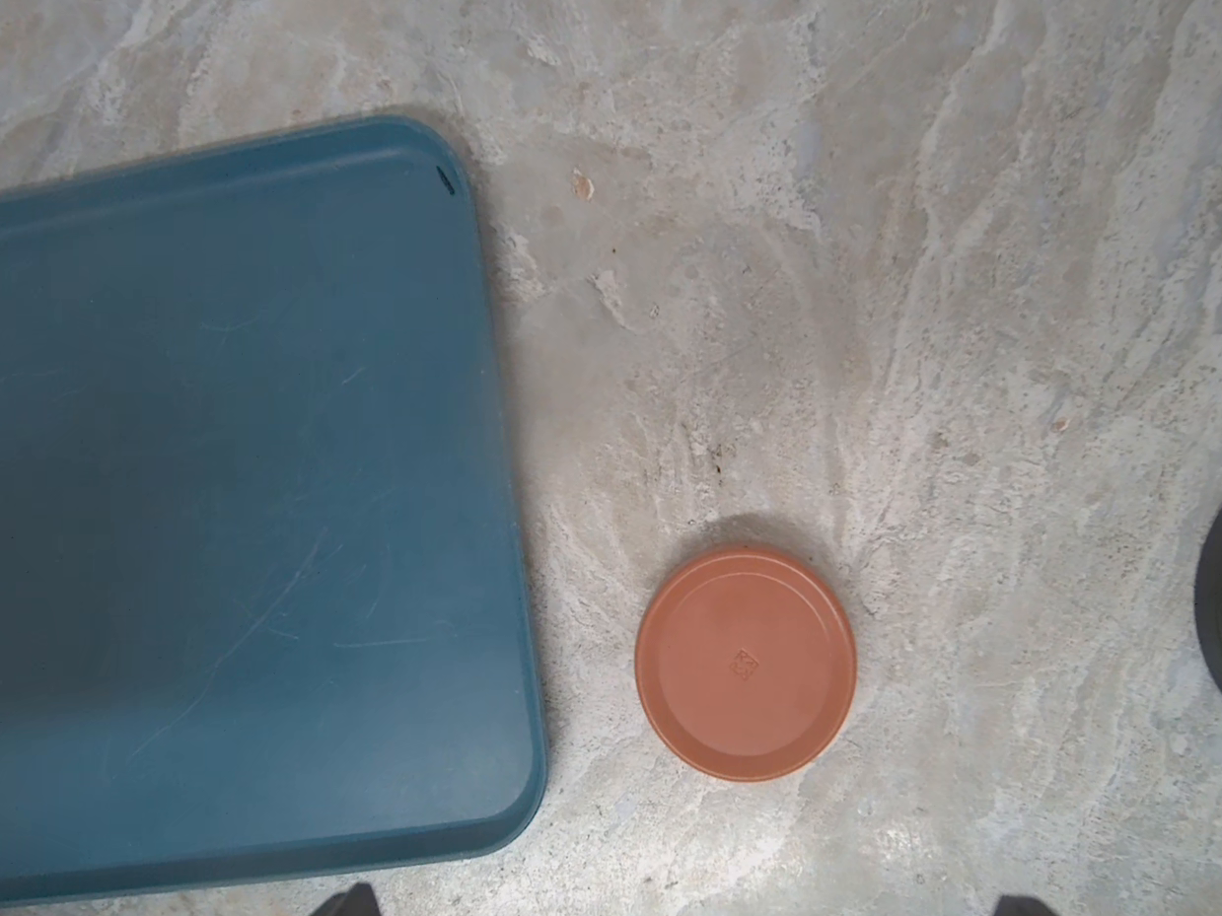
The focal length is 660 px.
### gripper aperture needed for the terracotta lid?
A: 8.1 cm B: 2.1 cm C: 4.2 cm D: 1.1 cm
A: 8.1 cm

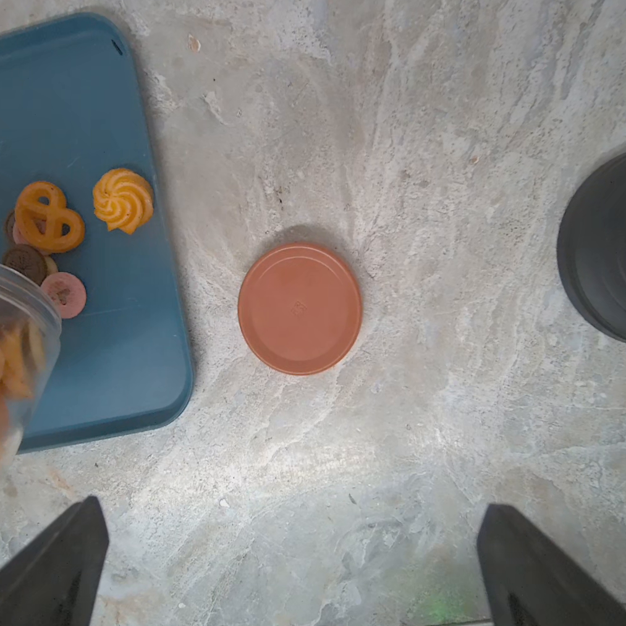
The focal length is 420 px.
### gripper aperture needed for the brown lid located at [298, 297]?
A: 8.1 cm B: 3.3 cm C: 2.1 cm D: 5.2 cm
A: 8.1 cm

